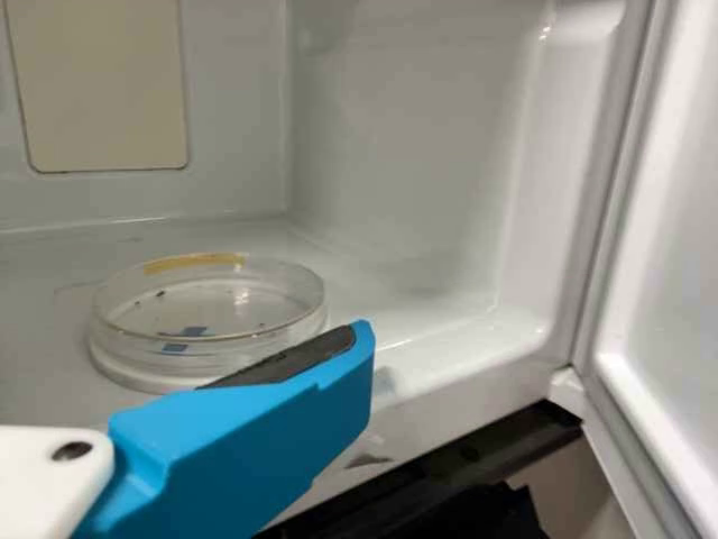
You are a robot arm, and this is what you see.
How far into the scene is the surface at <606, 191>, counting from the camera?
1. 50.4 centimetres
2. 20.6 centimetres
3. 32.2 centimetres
2
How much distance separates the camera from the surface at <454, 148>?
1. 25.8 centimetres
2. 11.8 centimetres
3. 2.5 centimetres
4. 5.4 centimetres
1
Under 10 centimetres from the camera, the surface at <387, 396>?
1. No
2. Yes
1
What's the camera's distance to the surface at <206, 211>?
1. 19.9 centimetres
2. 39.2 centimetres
2
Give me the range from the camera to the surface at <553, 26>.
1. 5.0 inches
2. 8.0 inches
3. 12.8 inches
2
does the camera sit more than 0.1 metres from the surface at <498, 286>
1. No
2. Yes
2
